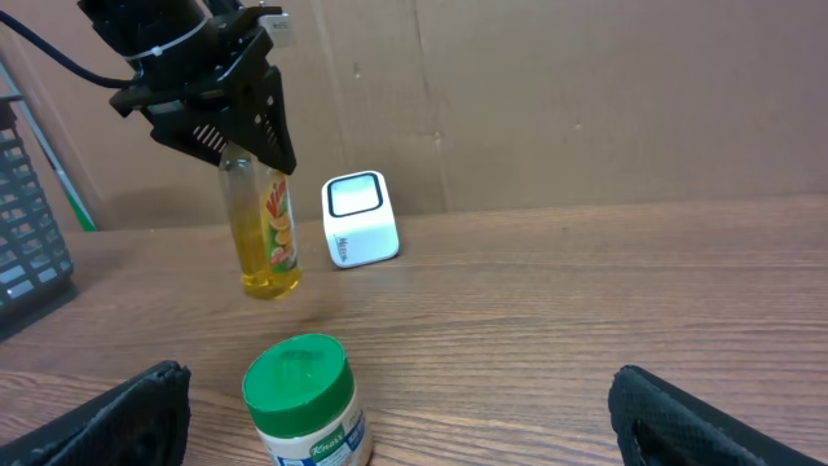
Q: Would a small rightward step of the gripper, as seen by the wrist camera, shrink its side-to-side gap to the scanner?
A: no
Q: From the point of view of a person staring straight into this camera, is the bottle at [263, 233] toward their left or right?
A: right
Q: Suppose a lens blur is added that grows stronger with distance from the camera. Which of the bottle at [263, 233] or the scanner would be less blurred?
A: the bottle
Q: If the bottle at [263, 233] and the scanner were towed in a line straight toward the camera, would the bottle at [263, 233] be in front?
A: yes
